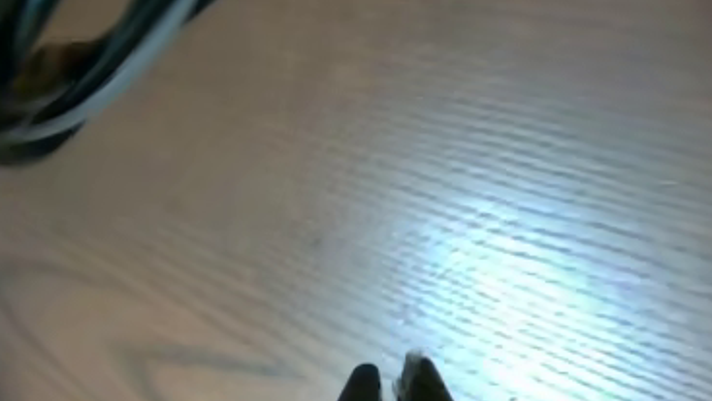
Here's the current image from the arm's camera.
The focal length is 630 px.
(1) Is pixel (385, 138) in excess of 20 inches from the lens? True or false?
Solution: False.
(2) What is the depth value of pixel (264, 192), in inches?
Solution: 9.6 inches.
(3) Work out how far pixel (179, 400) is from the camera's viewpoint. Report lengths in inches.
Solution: 11.8 inches.
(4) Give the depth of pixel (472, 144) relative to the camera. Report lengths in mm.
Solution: 196 millimetres.
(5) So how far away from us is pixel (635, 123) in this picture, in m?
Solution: 0.170 metres.
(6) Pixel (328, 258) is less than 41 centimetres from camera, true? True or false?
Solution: True.
